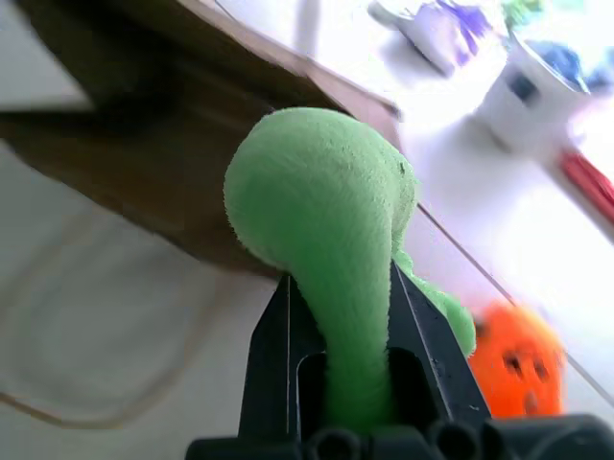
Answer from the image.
(1) What's the depth to the green plush toy at (320, 201)?
A: 4.6 in
B: 8.2 in
C: 2.6 in
D: 14.4 in
Solution: C
(2) Estimate the camera's range to pixel (60, 393).
A: 7.0 in
B: 3.6 in
Solution: A
(3) Camera-to-pixel (354, 60) range?
A: 69.9 in
B: 17.1 in
C: 34.6 in
D: 141.4 in
Solution: B
(4) What distance separates pixel (527, 144) from the camera?
A: 5.1 in
B: 16.9 in
C: 30.6 in
D: 9.3 in
Solution: B
